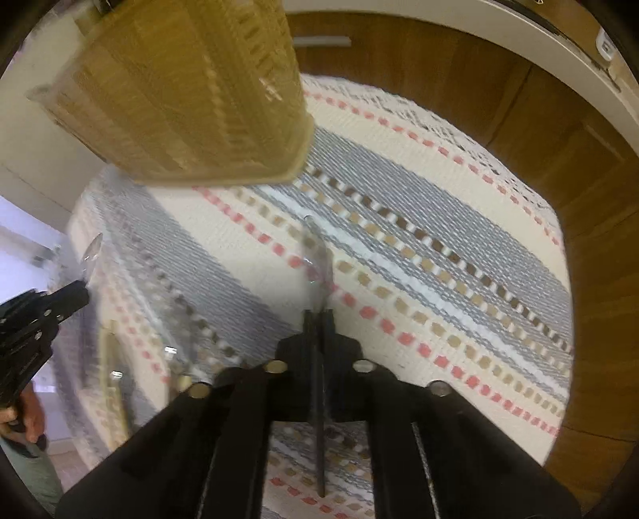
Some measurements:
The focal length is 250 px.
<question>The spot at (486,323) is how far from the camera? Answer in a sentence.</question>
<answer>The photo places the spot at (486,323) at a depth of 11.9 cm.</answer>
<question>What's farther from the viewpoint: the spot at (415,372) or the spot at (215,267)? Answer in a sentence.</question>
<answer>Between the spot at (415,372) and the spot at (215,267), the more distant from the lens is the spot at (215,267).</answer>
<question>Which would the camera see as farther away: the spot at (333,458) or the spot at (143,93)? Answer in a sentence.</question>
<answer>Between the spot at (333,458) and the spot at (143,93), the object deeper in the scene is the spot at (333,458).</answer>
